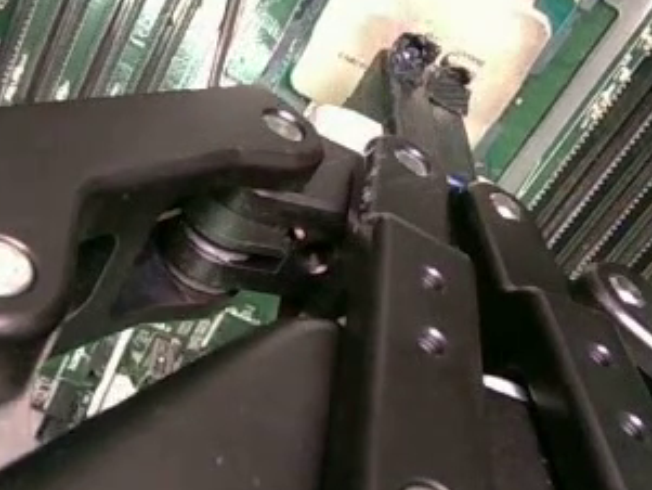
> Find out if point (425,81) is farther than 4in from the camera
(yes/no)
yes
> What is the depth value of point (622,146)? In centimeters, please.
18.6cm
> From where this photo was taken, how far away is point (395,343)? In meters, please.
0.081m
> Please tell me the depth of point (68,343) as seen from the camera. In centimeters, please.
9.8cm
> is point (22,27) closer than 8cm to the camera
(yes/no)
no
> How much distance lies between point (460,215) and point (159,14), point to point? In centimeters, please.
8.3cm
